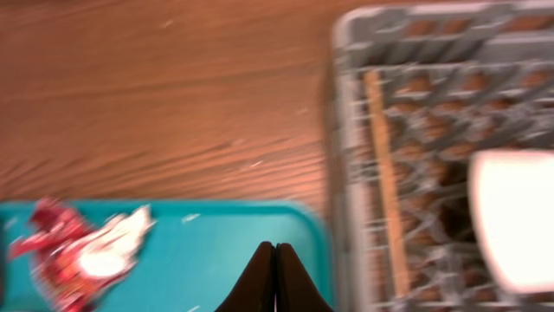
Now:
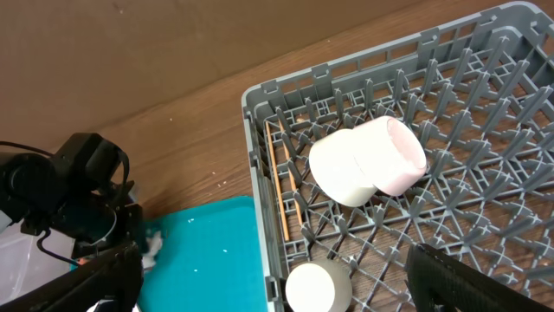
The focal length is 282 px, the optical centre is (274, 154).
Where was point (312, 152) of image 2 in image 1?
[485, 187]
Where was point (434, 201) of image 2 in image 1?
out of view
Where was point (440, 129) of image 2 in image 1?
out of view
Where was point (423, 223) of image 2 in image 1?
out of view
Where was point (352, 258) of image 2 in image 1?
out of view
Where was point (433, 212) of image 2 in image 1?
out of view
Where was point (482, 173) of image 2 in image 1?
out of view
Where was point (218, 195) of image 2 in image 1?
[242, 184]
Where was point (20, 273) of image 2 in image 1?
out of view
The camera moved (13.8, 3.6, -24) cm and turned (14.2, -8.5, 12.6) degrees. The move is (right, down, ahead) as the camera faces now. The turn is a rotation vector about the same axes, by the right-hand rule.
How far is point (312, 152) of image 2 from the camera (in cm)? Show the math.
Match in image 1: (485, 187)
Lens distortion: small
Corrected for the turn = (485, 187) rotated by (-14.2, 8.5, -12.6) degrees = (582, 209)
Shift in x = 582 - 312 = 270 px
Pixels from centre = 582 - 274 = 308 px
Depth = (focal length * move right - pixels from centre * move ahead) / shift = (282 * 13.8 - 308 * (-24)) / 270 = (3891.6 - (-7392)) / 270 = 11283.6 / 270 = 41.8 cm
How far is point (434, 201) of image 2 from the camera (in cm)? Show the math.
Match in image 1: out of view, so can't triangulate
Estimated depth ≈ 41.9 cm
